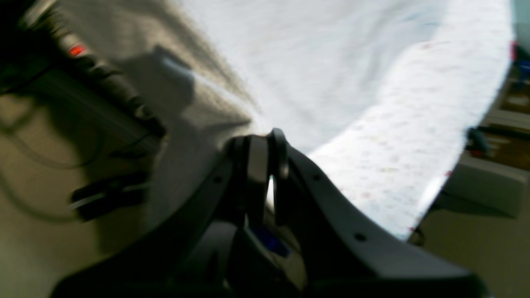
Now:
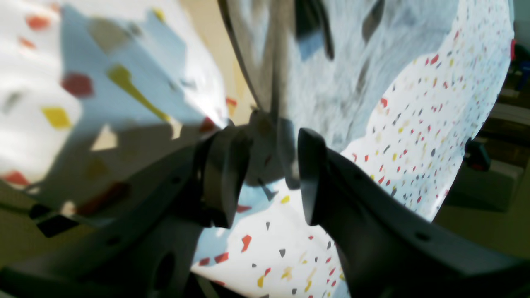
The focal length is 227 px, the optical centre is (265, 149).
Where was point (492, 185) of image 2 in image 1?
[502, 191]
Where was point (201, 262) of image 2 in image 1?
hidden
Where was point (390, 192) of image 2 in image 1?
[393, 158]
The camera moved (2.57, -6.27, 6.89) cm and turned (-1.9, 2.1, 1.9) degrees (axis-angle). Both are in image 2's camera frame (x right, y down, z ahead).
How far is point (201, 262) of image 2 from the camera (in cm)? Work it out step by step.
In image 1: hidden, so can't triangulate
Depth by eye ≈ 14.6 cm
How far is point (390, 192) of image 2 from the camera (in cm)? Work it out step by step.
In image 1: (393, 158)
Lens distortion: small
With the camera's turn undone = (393, 158) rotated by (1.9, -2.1, -1.9) degrees = (382, 146)
Shift in y = 146 − 192 = -46 px
Pixels from centre = 146 − 149 = -3 px
Depth = (focal length × move down − pixels from centre × move ahead) ÷ shift = (227 × (-6.27) − (-3) × 6.89) ÷ (-46) = (-1423.29 − (-20.67)) ÷ (-46) = -1402.62 ÷ (-46) = 30.5 cm
